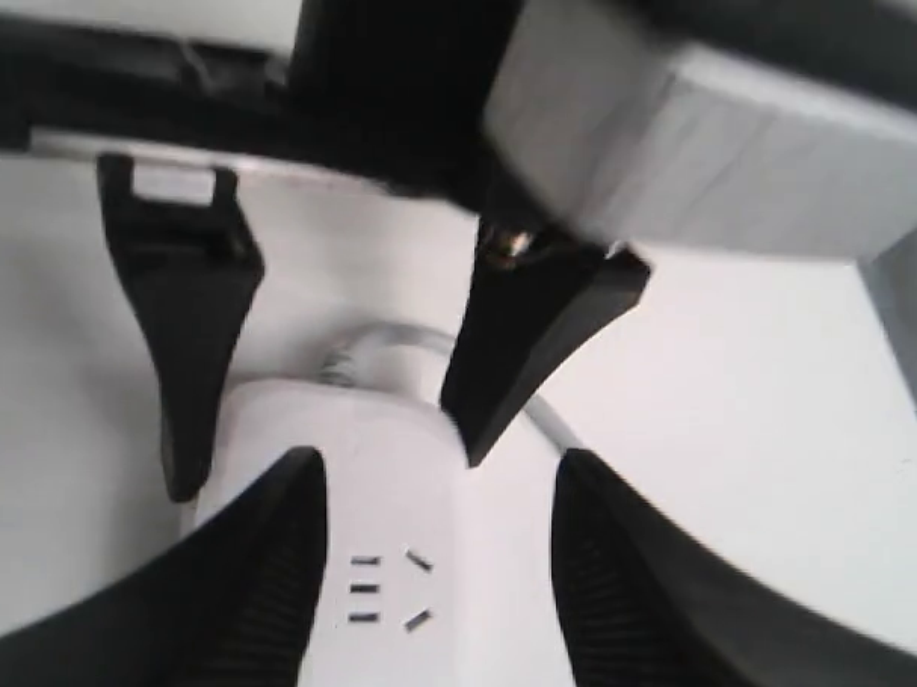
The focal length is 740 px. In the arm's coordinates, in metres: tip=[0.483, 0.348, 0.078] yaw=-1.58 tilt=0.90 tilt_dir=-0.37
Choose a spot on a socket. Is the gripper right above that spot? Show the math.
Socket: at (389, 588)
Where the gripper would land: (280, 603)
Offset right in the picture: about 0.020 m
Offset up in the picture: about 0.002 m
Picture right, in the arm's axes = (cos(yaw), sin(yaw)) = (cos(-1.58), sin(-1.58)) = (-0.009, -1.000)
Picture up, in the arm's axes = (-sin(yaw), cos(yaw)) = (1.000, -0.009)
Move = offset right * picture right + offset up * picture up = 0.020 * (-0.009, -1.000) + 0.002 * (1.000, -0.009) = (0.002, -0.020) m
New position = tip + move = (0.483, 0.348) + (0.002, -0.020) = (0.485, 0.328) m
Distance to move = sqrt(0.002^2 + (-0.020)^2) = 0.02010 m
Lined up (within 0.02 m)? 0.02010 >= 0.02, so no
